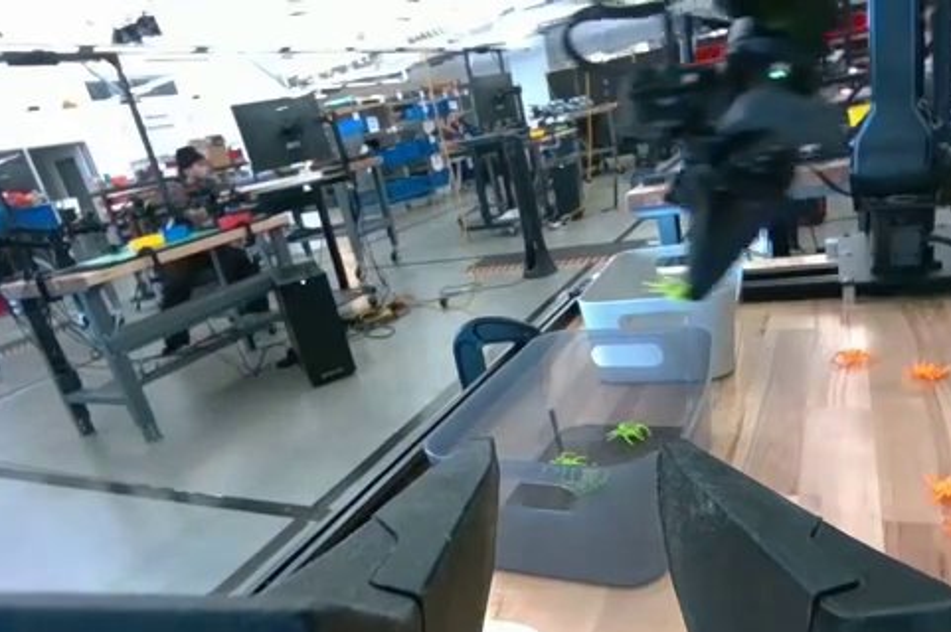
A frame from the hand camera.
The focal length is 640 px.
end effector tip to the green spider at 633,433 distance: 38.5 cm.
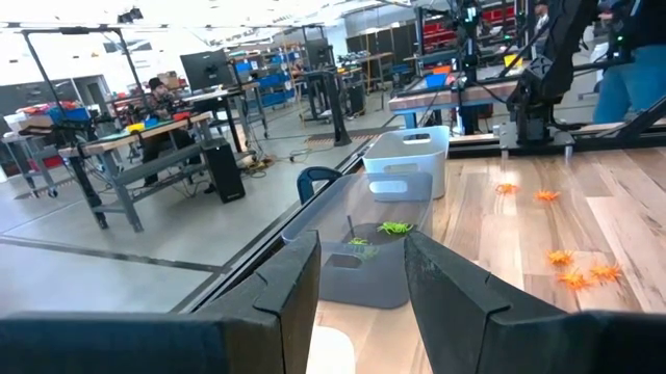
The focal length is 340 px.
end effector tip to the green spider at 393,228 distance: 38.4 cm.
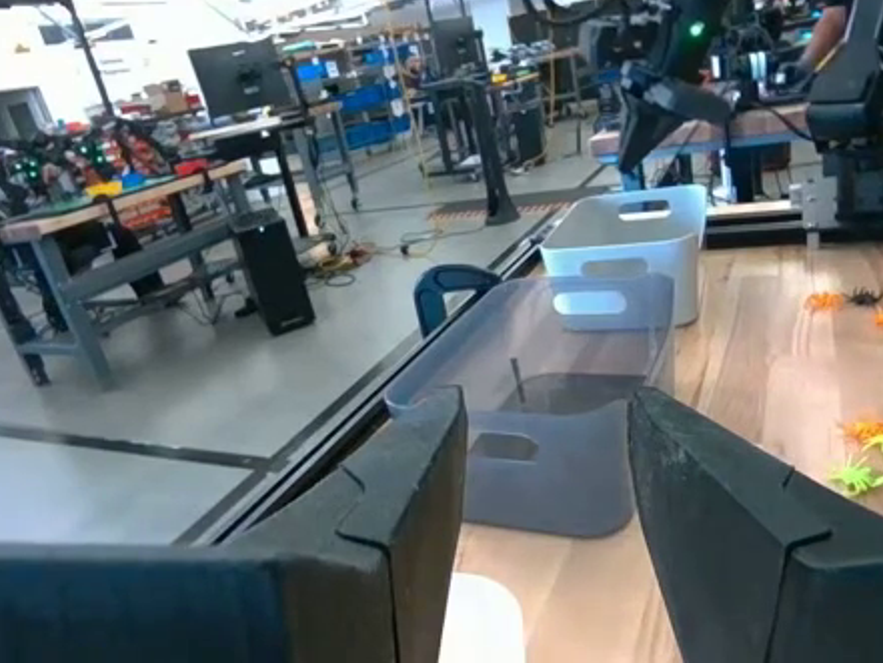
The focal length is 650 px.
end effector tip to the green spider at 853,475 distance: 31.1 cm.
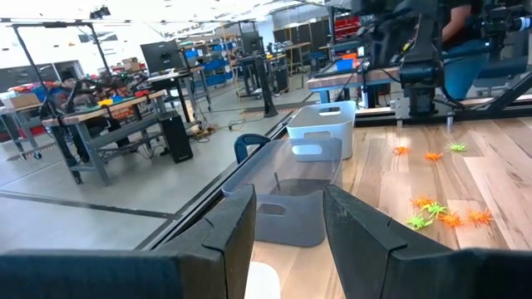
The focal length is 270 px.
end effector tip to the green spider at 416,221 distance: 31.1 cm.
